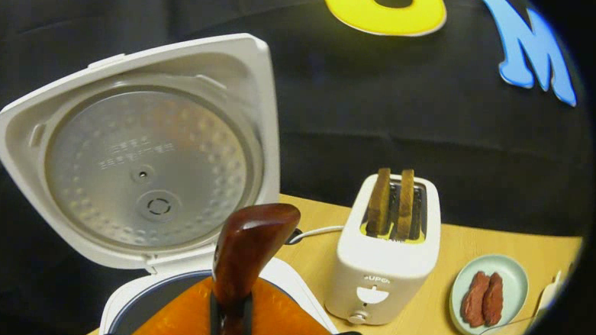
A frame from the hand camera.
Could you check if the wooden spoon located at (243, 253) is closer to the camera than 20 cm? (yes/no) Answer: yes
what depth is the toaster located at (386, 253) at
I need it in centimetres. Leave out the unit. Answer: 26
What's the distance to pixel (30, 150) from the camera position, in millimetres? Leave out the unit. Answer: 103
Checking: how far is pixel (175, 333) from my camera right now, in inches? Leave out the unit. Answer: 3
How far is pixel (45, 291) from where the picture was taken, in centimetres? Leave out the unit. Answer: 35
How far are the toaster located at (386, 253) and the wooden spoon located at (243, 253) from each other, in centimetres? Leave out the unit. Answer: 23
